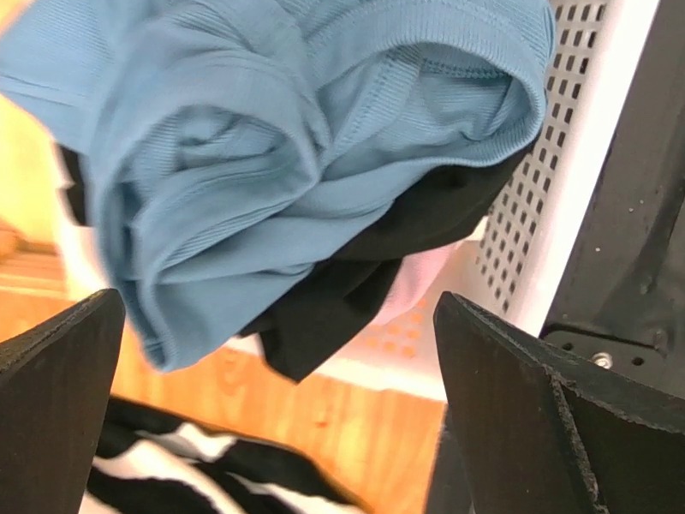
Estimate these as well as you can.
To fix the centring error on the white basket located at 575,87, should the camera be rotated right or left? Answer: right
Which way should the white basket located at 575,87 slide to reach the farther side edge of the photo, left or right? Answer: left
